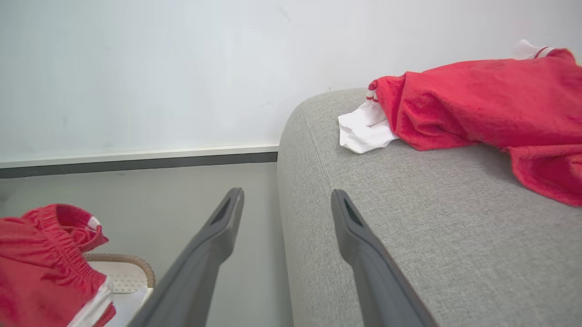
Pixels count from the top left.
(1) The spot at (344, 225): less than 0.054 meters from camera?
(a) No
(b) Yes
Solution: (a)
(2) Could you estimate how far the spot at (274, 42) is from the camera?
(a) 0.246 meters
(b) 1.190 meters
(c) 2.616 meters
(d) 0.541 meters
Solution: (d)
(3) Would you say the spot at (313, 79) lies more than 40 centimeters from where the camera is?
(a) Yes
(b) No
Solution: (a)
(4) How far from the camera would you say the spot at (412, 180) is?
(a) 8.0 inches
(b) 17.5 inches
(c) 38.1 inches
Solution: (a)
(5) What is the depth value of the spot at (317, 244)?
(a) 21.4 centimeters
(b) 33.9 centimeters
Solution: (a)
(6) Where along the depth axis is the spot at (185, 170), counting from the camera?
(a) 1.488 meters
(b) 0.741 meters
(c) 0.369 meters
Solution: (b)
